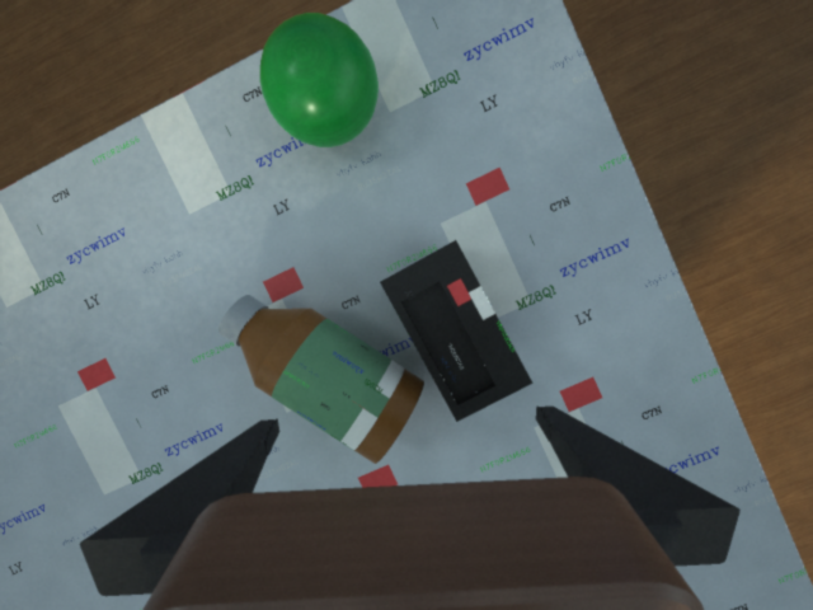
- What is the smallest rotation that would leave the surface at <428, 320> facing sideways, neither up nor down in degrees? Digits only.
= 90
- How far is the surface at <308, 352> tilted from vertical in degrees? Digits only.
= 62
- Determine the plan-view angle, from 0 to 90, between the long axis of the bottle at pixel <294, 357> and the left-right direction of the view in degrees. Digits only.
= 33
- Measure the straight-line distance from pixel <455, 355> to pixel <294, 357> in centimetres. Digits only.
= 9
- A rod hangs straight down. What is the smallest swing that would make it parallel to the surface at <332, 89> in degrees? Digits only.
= 53
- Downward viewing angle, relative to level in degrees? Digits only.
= 85
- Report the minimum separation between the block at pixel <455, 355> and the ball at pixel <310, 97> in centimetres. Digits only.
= 8
